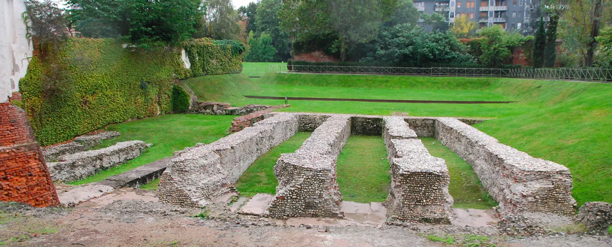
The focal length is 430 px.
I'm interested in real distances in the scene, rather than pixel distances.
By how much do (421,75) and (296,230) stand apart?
39.6m

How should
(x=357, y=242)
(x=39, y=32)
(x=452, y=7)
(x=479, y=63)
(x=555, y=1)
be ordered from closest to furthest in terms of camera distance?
1. (x=357, y=242)
2. (x=39, y=32)
3. (x=555, y=1)
4. (x=479, y=63)
5. (x=452, y=7)

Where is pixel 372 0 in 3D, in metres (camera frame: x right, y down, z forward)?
(6.71, -12.41, 43.06)

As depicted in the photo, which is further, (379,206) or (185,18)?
(185,18)

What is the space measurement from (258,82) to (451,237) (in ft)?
119

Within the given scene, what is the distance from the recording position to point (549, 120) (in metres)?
16.6

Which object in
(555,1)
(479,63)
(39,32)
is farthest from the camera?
(479,63)

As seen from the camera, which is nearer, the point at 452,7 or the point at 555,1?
the point at 555,1

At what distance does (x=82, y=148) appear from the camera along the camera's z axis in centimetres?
1677

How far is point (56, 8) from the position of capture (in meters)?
16.5

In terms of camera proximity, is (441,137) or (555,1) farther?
(555,1)

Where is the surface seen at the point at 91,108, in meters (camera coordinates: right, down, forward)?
(-9.76, -0.66, 19.38)

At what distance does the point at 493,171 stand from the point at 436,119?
9.71m

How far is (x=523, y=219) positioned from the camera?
8.27 meters

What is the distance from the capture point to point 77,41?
18.6 metres

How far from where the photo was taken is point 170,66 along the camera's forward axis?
2662cm

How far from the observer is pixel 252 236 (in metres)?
7.31

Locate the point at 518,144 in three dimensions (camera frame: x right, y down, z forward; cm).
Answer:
(748, 72, 1498)

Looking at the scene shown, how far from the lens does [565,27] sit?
123 ft

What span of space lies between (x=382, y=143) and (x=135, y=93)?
13.5m

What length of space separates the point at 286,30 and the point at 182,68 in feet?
66.2

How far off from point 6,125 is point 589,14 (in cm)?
3908

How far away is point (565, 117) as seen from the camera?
1611 cm
